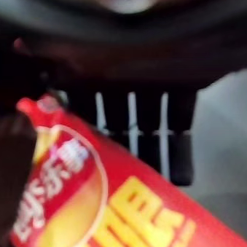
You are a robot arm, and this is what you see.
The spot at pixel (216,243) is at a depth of 0.077 m.
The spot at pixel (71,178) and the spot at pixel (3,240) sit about 0.040 m from each other.
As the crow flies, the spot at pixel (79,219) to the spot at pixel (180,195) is 0.043 m.
